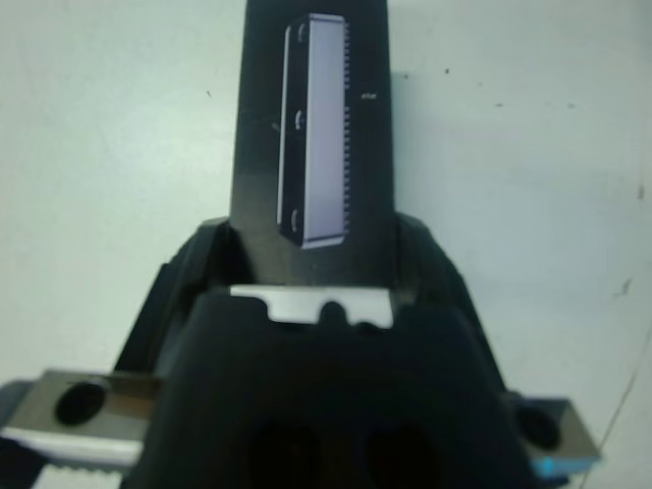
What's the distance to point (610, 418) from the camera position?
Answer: Roughly 157 millimetres.
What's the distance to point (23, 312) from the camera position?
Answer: Roughly 187 millimetres.
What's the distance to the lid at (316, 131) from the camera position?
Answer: Roughly 105 millimetres.
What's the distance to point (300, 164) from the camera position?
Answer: Roughly 104 millimetres.
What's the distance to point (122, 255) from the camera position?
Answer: Roughly 178 millimetres.
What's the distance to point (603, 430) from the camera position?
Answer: Roughly 158 millimetres.
